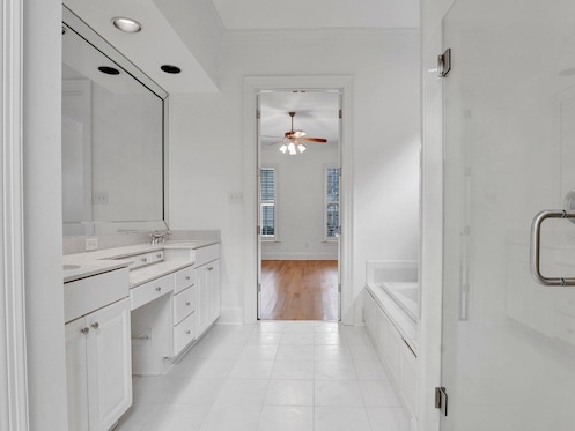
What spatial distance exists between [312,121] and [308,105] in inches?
34.0

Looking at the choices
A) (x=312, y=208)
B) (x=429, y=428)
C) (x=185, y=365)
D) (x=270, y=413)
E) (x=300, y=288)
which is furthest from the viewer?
(x=312, y=208)

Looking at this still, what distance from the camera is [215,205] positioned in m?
3.32

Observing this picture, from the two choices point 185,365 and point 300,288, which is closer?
point 185,365

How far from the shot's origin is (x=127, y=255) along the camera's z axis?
2210 mm

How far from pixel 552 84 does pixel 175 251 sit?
2.49m

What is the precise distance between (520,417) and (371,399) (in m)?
0.96

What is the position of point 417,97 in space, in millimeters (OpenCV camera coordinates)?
(1221, -1105, 3148)

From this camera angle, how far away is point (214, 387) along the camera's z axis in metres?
2.06

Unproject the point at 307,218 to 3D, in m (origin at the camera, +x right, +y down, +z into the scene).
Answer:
(0.48, 0.08, 7.96)

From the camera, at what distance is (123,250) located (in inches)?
96.1

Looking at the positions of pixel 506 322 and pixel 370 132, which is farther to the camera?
pixel 370 132

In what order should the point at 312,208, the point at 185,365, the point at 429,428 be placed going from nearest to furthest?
the point at 429,428
the point at 185,365
the point at 312,208

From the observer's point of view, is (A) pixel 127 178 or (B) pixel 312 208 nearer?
(A) pixel 127 178

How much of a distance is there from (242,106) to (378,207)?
160 centimetres

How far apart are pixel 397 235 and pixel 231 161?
1.71 metres

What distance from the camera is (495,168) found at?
1153 mm

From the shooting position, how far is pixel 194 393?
2.00m

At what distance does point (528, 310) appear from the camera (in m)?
1.06

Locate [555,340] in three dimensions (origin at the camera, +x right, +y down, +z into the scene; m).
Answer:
(0.84, 0.39, 1.00)

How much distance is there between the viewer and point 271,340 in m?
2.84

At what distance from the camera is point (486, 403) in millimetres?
1145

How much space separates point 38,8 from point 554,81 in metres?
1.40
